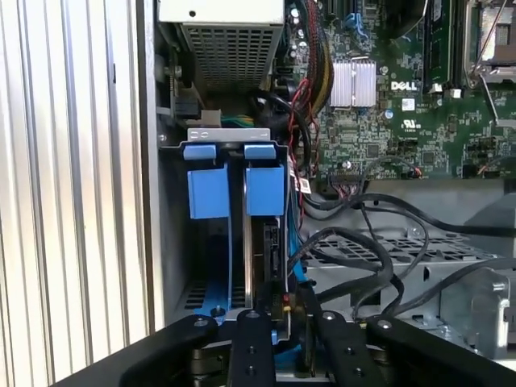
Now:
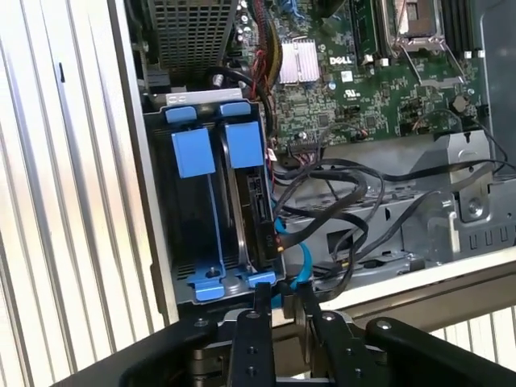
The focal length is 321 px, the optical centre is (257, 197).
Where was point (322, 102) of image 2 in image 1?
[374, 131]
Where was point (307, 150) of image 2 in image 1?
[349, 181]
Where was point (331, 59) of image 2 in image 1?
[393, 83]
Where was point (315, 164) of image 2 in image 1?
[356, 198]
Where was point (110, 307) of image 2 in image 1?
[127, 307]
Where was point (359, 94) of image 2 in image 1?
[420, 126]
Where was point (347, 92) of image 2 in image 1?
[405, 122]
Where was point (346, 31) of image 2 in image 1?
[416, 53]
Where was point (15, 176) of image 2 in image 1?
[59, 170]
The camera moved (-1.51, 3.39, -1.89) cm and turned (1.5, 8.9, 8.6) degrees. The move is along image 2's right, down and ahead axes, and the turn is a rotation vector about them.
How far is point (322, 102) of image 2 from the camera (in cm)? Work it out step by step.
Same point in image 1: (374, 131)
Lens distortion: small
With the camera's turn undone = (374, 131) rotated by (-1.5, -8.9, -8.6) degrees = (310, 130)
Parallax in y = 130 - 102 = 28 px
Pixels from centre = 130 - 197 = -67 px
Depth = (focal length * move down - pixels from centre * move ahead) / parallax = (321 * 3.39 - (-67) * (-1.89)) / 28 = (1088.19 - 126.63) / 28 = 961.56 / 28 = 34.3 cm
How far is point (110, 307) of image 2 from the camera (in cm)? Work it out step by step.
Same point in image 1: (127, 307)
Lens distortion: small
With the camera's turn undone = (127, 307) rotated by (-1.5, -8.9, -8.6) degrees = (84, 349)
Parallax in y = 349 - 307 = 42 px
Pixels from centre = 349 - 197 = 152 px
Depth = (focal length * move down - pixels from centre * move ahead) / parallax = (321 * 3.39 - 152 * (-1.89)) / 42 = (1088.19 - (-287.28)) / 42 = 1375.47 / 42 = 32.7 cm
